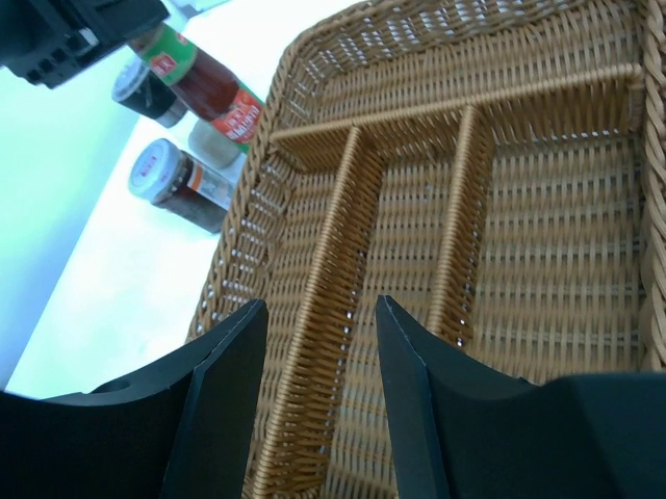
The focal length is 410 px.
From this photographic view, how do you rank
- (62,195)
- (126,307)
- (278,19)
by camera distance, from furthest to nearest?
(62,195), (278,19), (126,307)

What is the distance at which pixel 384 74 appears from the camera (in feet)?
1.223

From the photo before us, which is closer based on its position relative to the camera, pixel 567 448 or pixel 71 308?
pixel 567 448

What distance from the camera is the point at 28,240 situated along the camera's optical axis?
63.0 cm

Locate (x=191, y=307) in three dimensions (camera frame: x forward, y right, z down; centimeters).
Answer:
(41.5, -14.5, 5.5)

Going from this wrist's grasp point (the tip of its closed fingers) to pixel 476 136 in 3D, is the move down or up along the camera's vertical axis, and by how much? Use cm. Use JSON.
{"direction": "up", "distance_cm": 9.0}

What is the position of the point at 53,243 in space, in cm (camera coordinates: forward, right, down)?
(65.7, -45.7, -1.5)

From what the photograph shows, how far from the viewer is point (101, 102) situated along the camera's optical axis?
68.8 centimetres

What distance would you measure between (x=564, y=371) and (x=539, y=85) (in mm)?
155

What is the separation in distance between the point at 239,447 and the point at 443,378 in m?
0.062

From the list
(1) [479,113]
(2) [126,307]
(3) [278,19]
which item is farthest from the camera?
(3) [278,19]

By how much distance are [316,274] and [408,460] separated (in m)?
0.179

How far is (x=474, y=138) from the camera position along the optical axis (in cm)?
24.5

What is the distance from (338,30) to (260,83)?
17.1 centimetres

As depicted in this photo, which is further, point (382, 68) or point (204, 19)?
point (204, 19)

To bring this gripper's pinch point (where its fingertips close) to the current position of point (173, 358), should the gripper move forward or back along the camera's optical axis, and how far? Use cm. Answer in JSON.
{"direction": "back", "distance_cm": 5.9}

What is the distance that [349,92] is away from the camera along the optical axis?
0.391 meters

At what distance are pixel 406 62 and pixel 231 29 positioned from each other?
14.71 inches

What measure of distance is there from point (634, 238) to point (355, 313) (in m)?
0.172

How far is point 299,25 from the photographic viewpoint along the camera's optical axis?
50.6 centimetres

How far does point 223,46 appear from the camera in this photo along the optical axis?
0.607 metres

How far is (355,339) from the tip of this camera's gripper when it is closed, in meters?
0.144

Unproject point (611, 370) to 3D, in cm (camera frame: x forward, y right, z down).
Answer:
(20.2, 13.8, 5.9)

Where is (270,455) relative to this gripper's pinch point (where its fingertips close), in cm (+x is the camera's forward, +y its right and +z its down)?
(8.3, -3.2, 9.7)

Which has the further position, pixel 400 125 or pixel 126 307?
pixel 126 307

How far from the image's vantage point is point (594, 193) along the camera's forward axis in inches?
9.33

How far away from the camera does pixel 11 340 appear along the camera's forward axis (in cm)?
62.8
